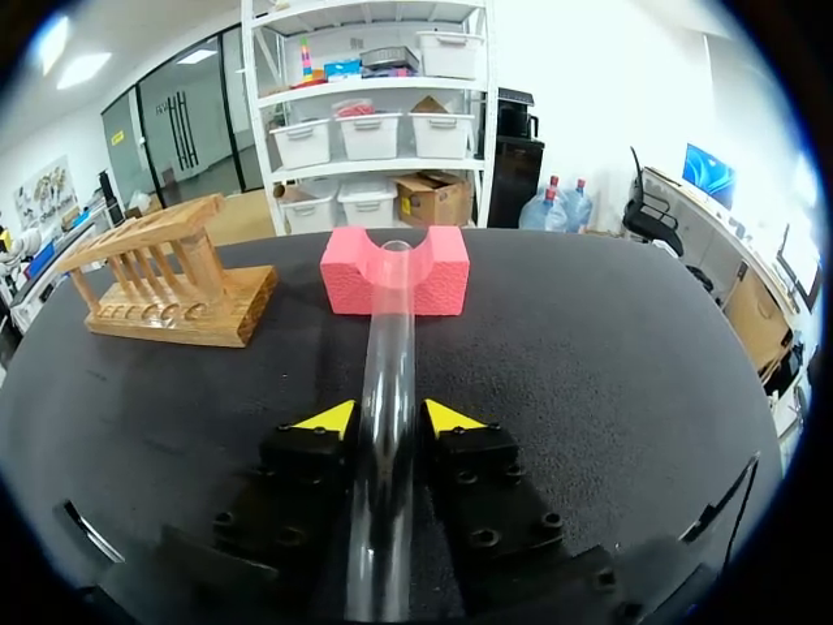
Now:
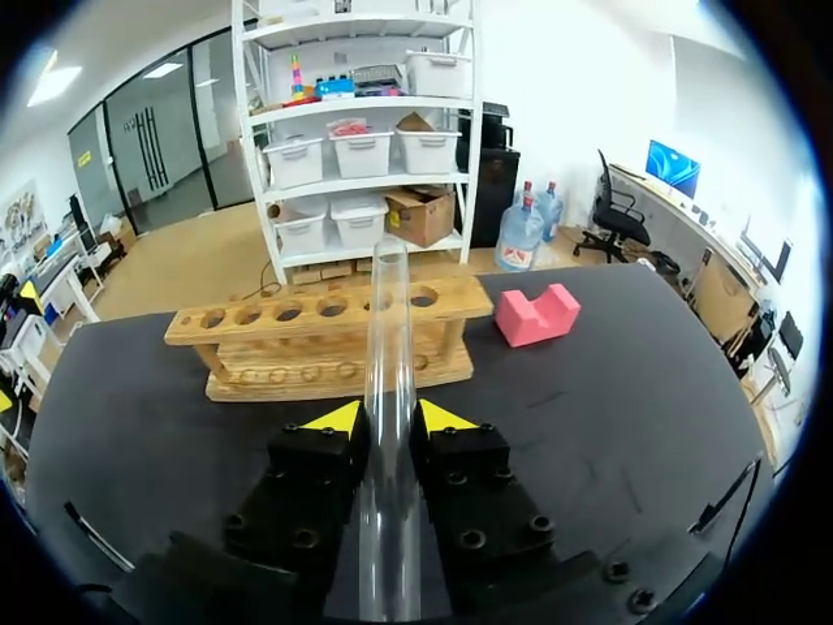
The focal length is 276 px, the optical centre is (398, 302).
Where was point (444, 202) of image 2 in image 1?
[457, 190]
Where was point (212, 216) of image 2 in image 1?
[239, 198]
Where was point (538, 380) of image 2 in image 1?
[339, 378]
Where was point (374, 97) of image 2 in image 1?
[381, 78]
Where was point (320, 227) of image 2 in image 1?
[327, 209]
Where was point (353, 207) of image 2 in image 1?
[361, 191]
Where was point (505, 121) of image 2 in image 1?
[530, 110]
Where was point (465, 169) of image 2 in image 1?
[481, 156]
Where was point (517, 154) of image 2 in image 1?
[541, 144]
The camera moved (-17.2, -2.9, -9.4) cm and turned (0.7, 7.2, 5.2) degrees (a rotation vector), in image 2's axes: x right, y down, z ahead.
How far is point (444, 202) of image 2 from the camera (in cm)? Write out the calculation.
In image 1: (457, 190)
Lens distortion: too large to triangulate
Estimated depth ≈ 147.3 cm
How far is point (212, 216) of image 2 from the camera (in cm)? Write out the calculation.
In image 1: (239, 198)
Lens distortion: too large to triangulate
Estimated depth ≈ 256.3 cm
